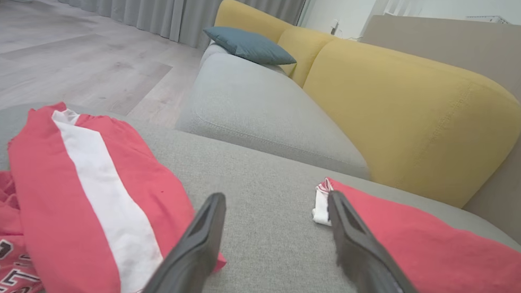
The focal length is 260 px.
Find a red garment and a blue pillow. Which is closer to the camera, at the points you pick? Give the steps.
Red garment: at (466, 271), depth ~ 31.0 cm
Blue pillow: at (246, 44), depth ~ 158.9 cm
Comparison: 31.0 < 158.9
Closer: red garment
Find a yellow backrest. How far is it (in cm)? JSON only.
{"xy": [428, 119], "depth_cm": 69.0}
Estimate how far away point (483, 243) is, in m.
0.334
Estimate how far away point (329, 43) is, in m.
1.505
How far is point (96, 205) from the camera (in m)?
0.204
